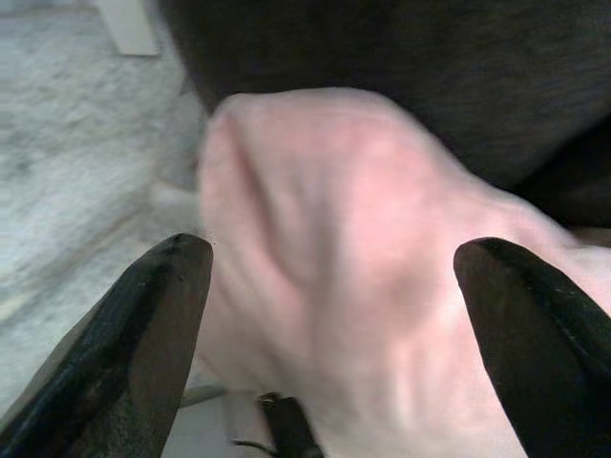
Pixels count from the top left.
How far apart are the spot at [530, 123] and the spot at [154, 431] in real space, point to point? 159 millimetres.
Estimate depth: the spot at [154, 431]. 66 millimetres.
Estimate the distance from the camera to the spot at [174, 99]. 473 millimetres.
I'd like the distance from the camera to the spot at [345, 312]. 133 millimetres.
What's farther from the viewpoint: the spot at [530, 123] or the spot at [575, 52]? The spot at [530, 123].
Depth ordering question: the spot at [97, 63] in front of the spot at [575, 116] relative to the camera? No.
